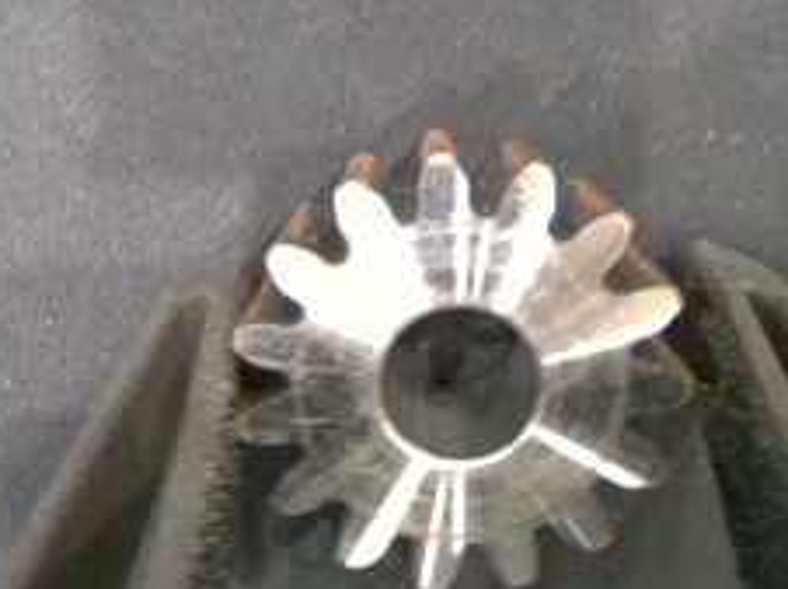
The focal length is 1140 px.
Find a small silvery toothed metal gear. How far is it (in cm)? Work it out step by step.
Position in the image: (465, 353)
Opposite edges: (234, 342), (647, 382)
Size in the image = sqrt((647 - 234)^2 + (382 - 342)^2) = 415 px
True size: about 3.9 cm
Distance = focal length * true size / size in the image = 1140 * 3.9 / 415 = 10.7 cm
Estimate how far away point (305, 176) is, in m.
0.123
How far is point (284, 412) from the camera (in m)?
0.109
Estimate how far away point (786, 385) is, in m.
0.095
